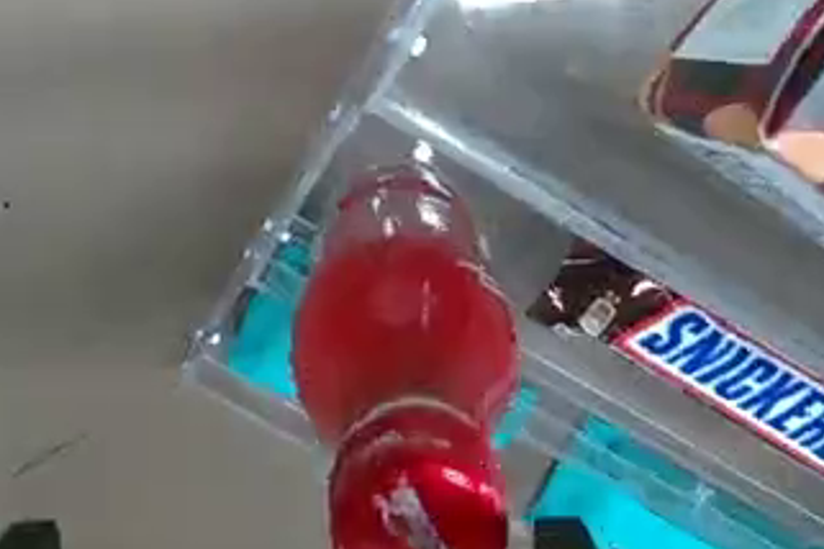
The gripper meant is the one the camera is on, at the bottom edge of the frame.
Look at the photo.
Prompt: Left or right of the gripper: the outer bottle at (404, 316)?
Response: right

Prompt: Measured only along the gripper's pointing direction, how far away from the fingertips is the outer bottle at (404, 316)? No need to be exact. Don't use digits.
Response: forty-four millimetres

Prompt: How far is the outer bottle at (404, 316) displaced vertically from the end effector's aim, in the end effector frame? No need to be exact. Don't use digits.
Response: twenty-five millimetres up

